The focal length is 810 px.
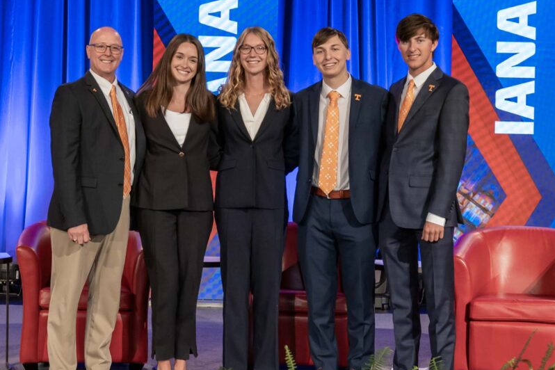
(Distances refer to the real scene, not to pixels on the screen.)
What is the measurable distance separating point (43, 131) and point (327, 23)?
7.58 ft

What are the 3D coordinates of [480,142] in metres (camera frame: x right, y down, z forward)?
(1.52, -0.31, 6.12)

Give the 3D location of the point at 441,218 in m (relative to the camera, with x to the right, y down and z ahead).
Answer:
(0.66, 0.13, 3.30)

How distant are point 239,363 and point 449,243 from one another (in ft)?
3.46

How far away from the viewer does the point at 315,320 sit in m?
3.63

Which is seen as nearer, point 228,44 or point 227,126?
point 227,126

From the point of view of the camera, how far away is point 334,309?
3709 millimetres

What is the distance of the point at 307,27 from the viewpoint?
20.3ft

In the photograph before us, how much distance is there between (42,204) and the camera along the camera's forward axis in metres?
6.15

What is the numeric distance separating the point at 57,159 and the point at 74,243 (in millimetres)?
365

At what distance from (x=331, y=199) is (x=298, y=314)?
72 centimetres

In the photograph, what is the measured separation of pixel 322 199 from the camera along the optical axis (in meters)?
3.55

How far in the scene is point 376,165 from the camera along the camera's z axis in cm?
352

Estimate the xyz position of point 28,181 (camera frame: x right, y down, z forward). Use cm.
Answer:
(-190, -3, 614)

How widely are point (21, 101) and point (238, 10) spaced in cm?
179

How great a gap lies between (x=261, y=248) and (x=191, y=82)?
80 centimetres

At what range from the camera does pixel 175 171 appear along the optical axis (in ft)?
11.4

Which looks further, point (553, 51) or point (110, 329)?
point (553, 51)

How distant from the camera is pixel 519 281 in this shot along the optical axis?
4206 mm

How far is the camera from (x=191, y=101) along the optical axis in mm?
3535
